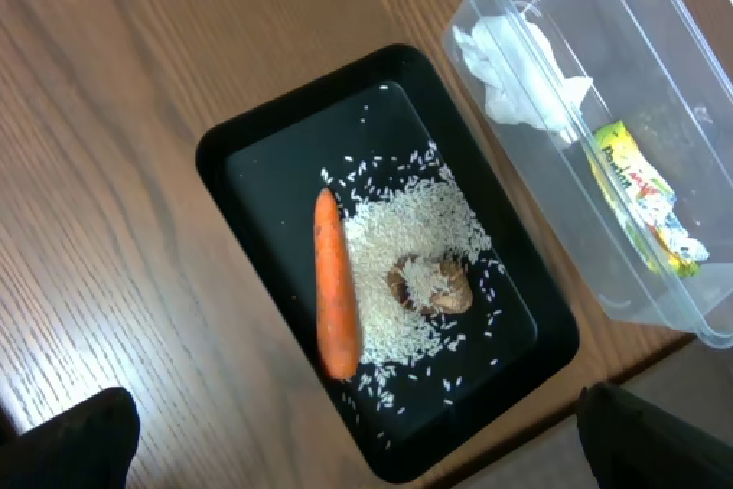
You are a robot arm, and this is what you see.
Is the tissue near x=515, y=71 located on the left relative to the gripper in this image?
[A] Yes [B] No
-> [B] No
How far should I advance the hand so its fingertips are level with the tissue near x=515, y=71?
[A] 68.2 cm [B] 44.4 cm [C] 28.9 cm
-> [C] 28.9 cm
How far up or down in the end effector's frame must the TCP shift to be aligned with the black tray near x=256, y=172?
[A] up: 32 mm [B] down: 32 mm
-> [B] down: 32 mm
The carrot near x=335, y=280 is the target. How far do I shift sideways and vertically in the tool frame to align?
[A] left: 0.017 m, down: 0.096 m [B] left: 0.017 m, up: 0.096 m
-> [A] left: 0.017 m, down: 0.096 m
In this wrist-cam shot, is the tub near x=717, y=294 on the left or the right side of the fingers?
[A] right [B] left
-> [A] right
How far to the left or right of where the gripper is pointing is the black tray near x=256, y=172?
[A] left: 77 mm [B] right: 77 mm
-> [A] left: 77 mm
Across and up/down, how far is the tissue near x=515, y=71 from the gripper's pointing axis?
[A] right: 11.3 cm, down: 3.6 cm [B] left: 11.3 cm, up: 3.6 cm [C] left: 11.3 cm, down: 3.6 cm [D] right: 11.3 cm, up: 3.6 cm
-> [D] right: 11.3 cm, up: 3.6 cm
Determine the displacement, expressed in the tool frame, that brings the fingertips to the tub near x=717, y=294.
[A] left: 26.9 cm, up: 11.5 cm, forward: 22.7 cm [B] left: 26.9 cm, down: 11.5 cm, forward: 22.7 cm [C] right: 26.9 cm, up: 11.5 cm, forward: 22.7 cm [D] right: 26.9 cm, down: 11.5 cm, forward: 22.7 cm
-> [D] right: 26.9 cm, down: 11.5 cm, forward: 22.7 cm
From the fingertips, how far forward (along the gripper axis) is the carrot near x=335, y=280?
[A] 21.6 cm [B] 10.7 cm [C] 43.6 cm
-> [A] 21.6 cm
